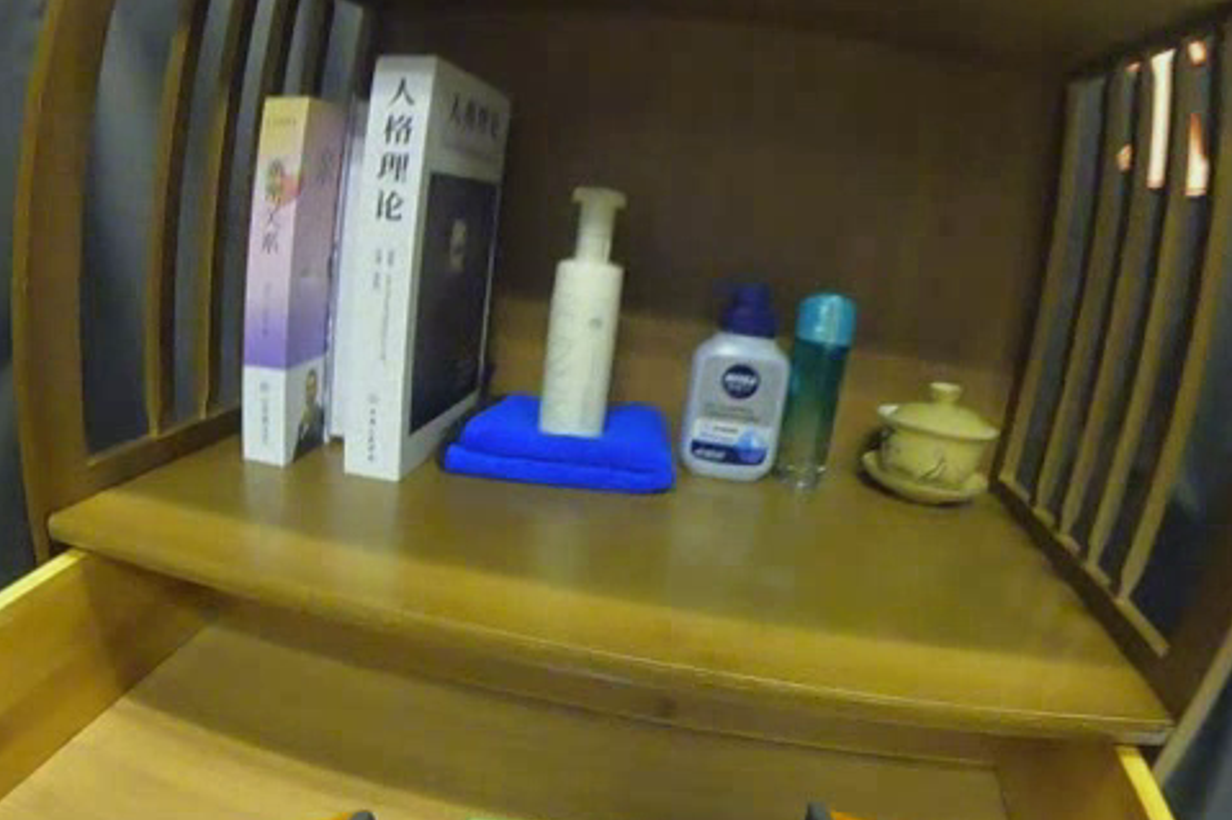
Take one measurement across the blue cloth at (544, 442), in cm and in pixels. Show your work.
Physical size ≈ 12.4 cm
Edges: (460, 437), (670, 451)
Apparent size = √((670 − 460)² + (451 − 437)²) = 210 px
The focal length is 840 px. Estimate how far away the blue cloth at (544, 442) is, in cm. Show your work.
Depth = focal length × physical size / apparent size = 840 × 12.4 / 210 = 49.6 cm
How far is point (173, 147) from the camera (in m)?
0.372
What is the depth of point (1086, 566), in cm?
40.7
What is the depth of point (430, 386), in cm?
49.0
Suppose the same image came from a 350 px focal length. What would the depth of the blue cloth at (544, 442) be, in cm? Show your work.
Depth = focal length × physical size / apparent size = 350 × 12.4 / 210 = 20.7 cm
